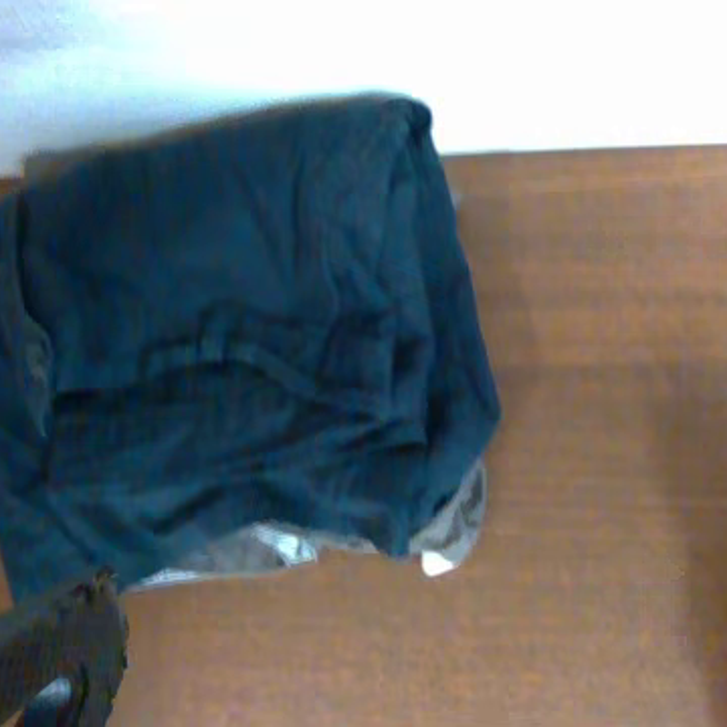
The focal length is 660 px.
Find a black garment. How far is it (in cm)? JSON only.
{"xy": [231, 364], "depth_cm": 34.9}
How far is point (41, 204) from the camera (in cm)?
36.3
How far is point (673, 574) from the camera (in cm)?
36.5
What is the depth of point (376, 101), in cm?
35.7
